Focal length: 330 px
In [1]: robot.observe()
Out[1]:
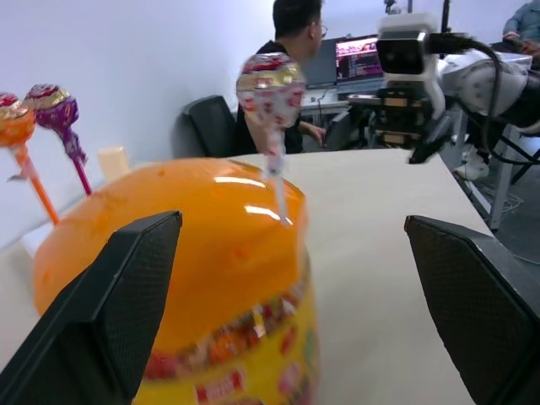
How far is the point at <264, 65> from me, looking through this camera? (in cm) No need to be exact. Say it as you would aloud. sixteen centimetres
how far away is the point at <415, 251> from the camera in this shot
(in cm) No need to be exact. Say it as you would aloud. ten centimetres
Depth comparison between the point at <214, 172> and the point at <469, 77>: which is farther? the point at <469, 77>
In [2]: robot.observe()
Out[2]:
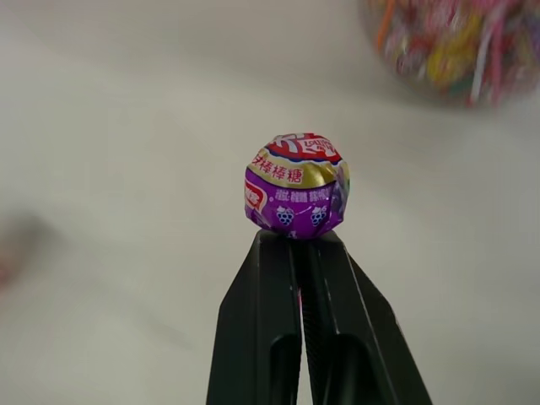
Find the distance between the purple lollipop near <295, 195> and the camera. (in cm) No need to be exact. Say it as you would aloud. eight centimetres
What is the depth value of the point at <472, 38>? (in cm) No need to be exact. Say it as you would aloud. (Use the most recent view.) seventeen centimetres
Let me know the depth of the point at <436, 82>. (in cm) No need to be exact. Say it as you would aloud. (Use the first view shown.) thirty centimetres
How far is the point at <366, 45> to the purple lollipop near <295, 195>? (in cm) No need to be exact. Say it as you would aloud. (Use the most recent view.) eighteen centimetres
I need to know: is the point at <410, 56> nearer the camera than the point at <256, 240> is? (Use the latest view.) nope
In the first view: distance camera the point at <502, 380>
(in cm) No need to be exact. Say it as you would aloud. six centimetres
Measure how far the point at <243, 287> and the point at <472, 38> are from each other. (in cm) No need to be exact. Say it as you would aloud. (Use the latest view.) eighteen centimetres
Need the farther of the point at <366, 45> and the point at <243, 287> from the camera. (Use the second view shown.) the point at <366, 45>
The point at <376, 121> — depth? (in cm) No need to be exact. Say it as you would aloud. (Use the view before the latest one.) thirty-four centimetres
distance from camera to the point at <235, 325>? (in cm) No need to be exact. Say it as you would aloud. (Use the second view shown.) six centimetres
